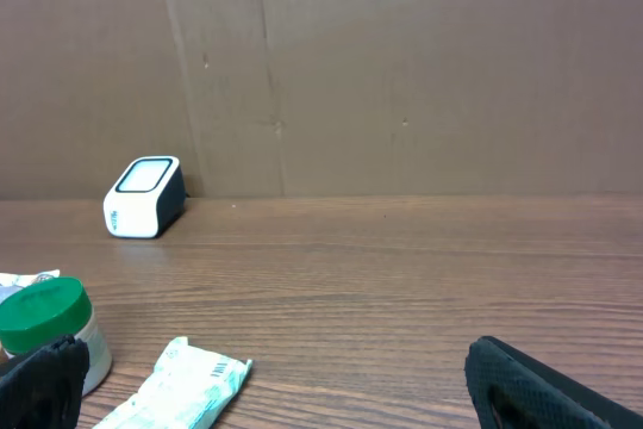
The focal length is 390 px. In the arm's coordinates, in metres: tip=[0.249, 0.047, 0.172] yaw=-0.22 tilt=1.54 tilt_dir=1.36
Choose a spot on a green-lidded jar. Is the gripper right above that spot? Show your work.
Green-lidded jar: pixel (45, 311)
Spot straight below the gripper: below the picture
Error right in the picture ≈ -0.197 m
Error up in the picture ≈ 0.159 m
Picture right, in the arm's axes = (cos(yaw), sin(yaw)) = (cos(-0.22), sin(-0.22)) = (0.976, -0.218)
Picture up, in the arm's axes = (-sin(yaw), cos(yaw)) = (0.218, 0.976)
Move = error right × picture right + error up × picture up = -0.197 × (0.976, -0.218) + 0.159 × (0.218, 0.976) = (-0.158, 0.198) m
Target = tip + move = (0.249, 0.047) + (-0.158, 0.198) = (0.091, 0.245) m
Distance to move = √((-0.158)² + 0.198²) = 0.253 m
Lined up (within 0.02 m)? 0.253 ≥ 0.02, so no
